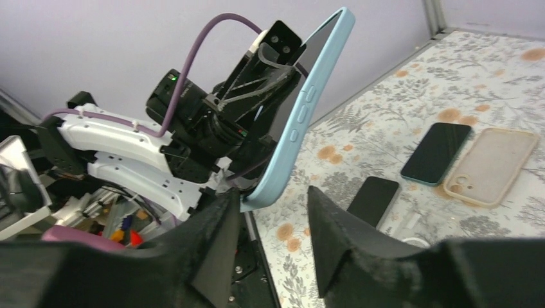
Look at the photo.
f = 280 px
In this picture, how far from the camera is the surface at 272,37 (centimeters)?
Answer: 31.4 cm
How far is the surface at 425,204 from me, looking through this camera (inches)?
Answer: 17.8 in
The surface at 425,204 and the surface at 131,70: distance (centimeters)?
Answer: 70.4 cm
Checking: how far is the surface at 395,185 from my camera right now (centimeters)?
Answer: 49.5 cm
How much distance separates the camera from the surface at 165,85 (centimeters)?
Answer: 31.3 cm
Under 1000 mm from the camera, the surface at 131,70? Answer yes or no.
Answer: Yes
